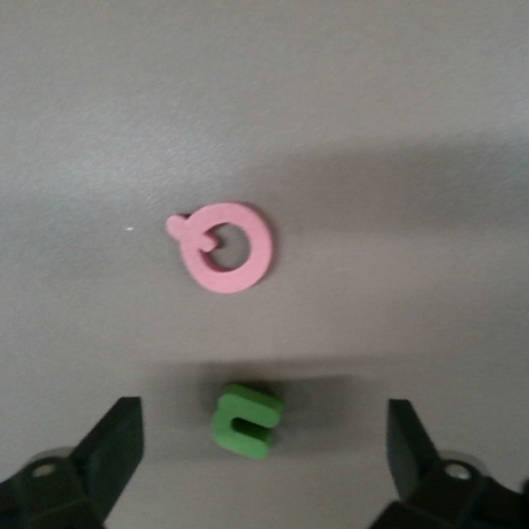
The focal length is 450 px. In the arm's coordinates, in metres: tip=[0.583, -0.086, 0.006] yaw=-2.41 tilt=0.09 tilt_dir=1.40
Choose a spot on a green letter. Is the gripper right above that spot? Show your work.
Green letter: at (244, 419)
Spot straight below the gripper: (266, 419)
Error right in the image: about -0.008 m
Error up in the image: about 0.000 m
Image right, in the arm's axes = (cos(yaw), sin(yaw)) = (cos(-2.41), sin(-2.41)) = (-0.744, -0.668)
Image up, in the arm's axes = (-sin(yaw), cos(yaw)) = (0.668, -0.744)
Move = error right * image right + error up * image up = -0.008 * (-0.744, -0.668) + 0.000 * (0.668, -0.744) = (0.006, 0.005) m
Target = tip + move = (0.583, -0.086) + (0.006, 0.005) = (0.589, -0.081) m
Distance to move = sqrt(0.006^2 + 0.005^2) = 0.008 m
Lined up (within 0.02 m)? 0.008 < 0.02, so yes
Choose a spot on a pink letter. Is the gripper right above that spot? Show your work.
Pink letter: at (222, 247)
Spot straight below the gripper: (266, 419)
Error right in the image: about -0.015 m
Error up in the image: about 0.066 m
Image right, in the arm's axes = (cos(yaw), sin(yaw)) = (cos(-2.41), sin(-2.41)) = (-0.744, -0.668)
Image up, in the arm's axes = (-sin(yaw), cos(yaw)) = (0.668, -0.744)
Move = error right * image right + error up * image up = -0.015 * (-0.744, -0.668) + 0.066 * (0.668, -0.744) = (0.055, -0.039) m
Target = tip + move = (0.583, -0.086) + (0.055, -0.039) = (0.638, -0.125) m
Distance to move = sqrt(0.055^2 + (-0.039)^2) = 0.067 m
Lined up (within 0.02 m)? 0.067 >= 0.02, so no
